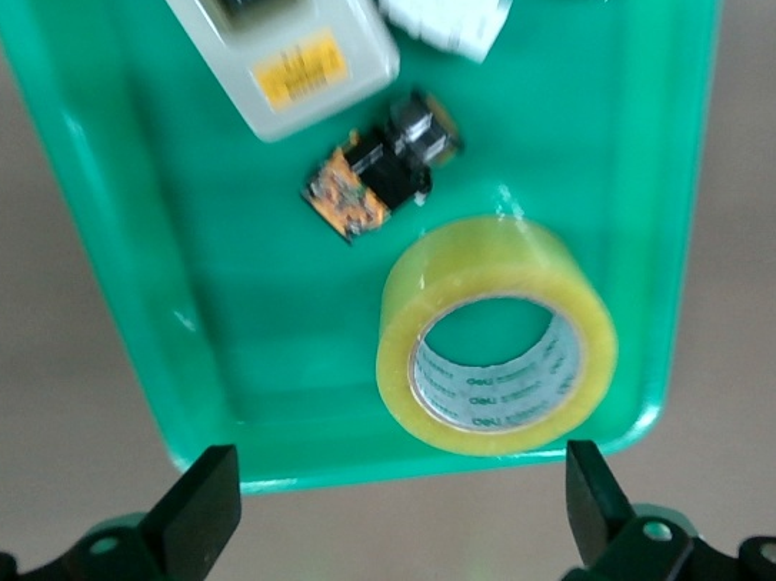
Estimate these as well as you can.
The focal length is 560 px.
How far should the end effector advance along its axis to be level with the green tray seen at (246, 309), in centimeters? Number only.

12.2

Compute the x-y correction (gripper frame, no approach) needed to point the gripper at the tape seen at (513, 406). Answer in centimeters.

right: 4.8 and down: 3.2

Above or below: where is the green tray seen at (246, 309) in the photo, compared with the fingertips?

above

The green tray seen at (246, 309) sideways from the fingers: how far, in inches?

left: 3.5

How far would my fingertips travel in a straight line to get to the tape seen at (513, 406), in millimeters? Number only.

133

